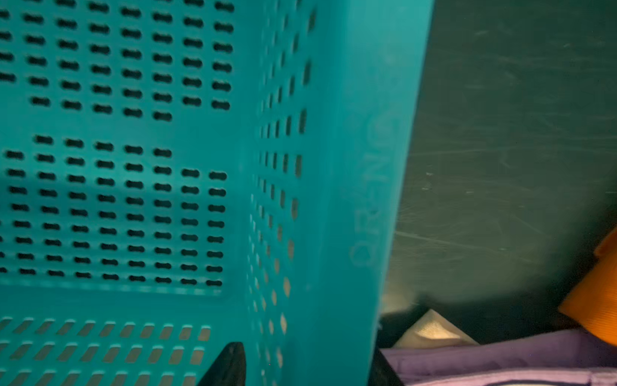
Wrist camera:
Prompt: The spot at pixel column 596, row 383 vs the spot at pixel column 241, row 30: is the first one farther from the camera?
(A) No
(B) Yes
Response: B

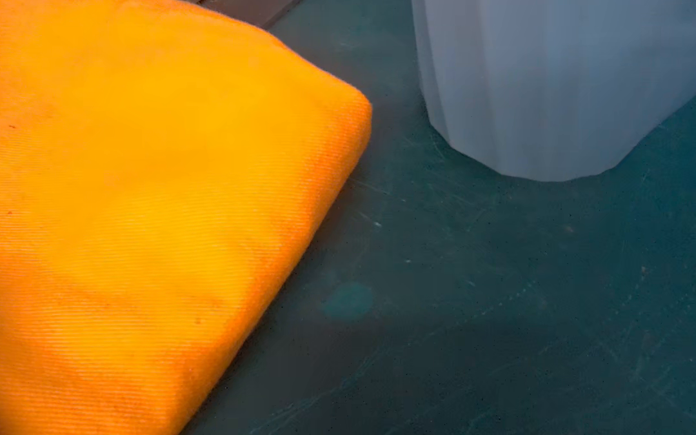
Prompt: The spot at pixel column 328, row 188 vs the spot at pixel column 226, row 297: is the first one farther from the camera?
(A) No
(B) Yes
Response: B

